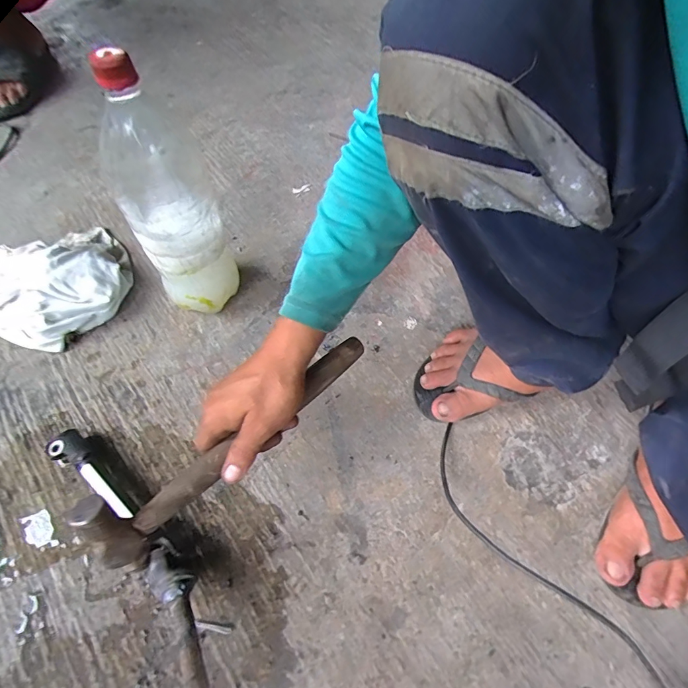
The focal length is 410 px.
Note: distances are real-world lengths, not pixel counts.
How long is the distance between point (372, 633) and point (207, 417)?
253mm

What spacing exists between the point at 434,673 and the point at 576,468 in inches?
10.06

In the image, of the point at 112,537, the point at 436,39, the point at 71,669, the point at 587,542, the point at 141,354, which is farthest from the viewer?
the point at 141,354

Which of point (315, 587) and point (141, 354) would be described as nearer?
point (315, 587)

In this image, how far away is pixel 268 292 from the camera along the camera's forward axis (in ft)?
1.895

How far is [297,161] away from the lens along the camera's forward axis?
726 millimetres

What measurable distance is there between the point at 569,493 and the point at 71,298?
0.626 metres

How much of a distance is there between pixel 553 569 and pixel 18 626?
0.512 meters

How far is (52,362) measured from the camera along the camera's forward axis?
1.684ft

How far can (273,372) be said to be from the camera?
0.352 metres

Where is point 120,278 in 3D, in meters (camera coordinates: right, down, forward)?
(-0.289, -0.085, 0.536)

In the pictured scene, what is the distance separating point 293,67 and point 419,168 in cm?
87.9

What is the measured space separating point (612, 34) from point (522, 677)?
47.1 centimetres

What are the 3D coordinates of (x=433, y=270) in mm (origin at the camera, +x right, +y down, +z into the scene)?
(132, -108, 607)

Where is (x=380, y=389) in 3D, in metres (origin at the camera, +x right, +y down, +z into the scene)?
(0.044, 0.056, 0.508)

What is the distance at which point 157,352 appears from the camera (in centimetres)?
52.5

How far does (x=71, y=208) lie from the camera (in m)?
0.633

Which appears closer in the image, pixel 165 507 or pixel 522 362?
pixel 165 507

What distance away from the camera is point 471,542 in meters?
0.426

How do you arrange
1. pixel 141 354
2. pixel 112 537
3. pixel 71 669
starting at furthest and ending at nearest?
pixel 141 354, pixel 71 669, pixel 112 537

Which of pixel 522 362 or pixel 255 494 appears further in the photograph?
pixel 255 494

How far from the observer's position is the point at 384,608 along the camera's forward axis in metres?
0.395

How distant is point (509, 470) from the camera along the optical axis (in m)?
0.462
